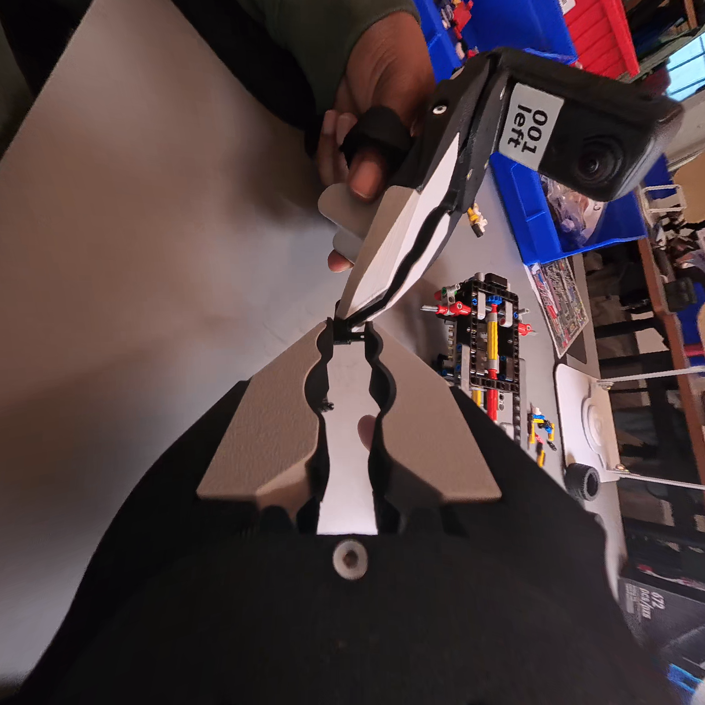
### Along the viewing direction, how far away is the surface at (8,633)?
It's roughly 0.106 meters from the lens.

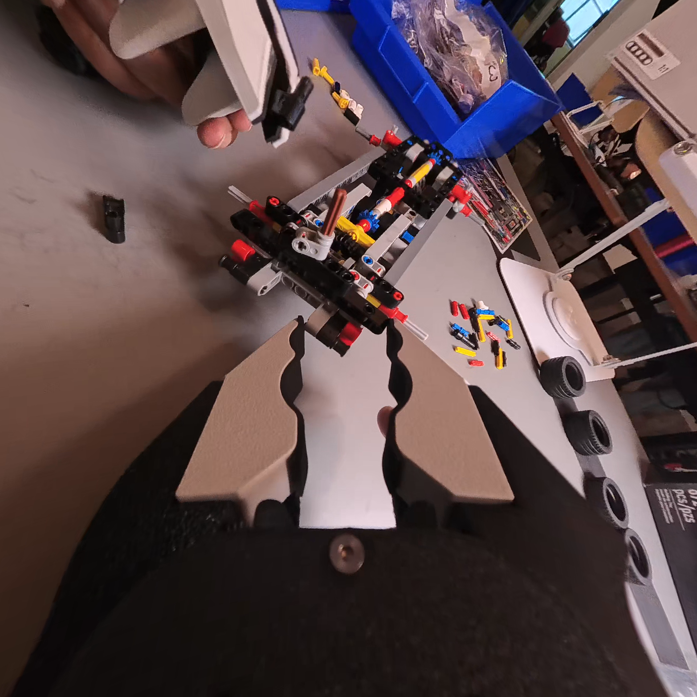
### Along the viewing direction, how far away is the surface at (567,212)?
It's roughly 1.555 meters from the lens.

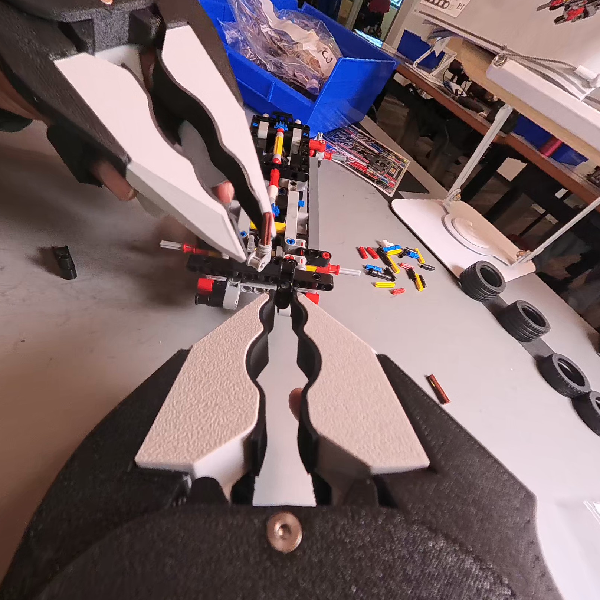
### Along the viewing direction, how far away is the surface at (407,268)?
It's roughly 0.335 meters from the lens.

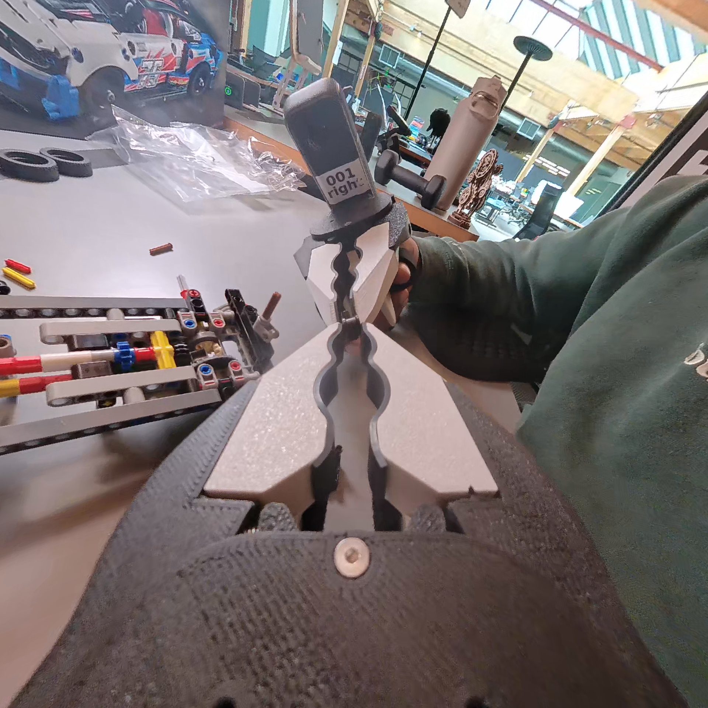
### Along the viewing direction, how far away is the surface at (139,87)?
It's roughly 0.434 meters from the lens.

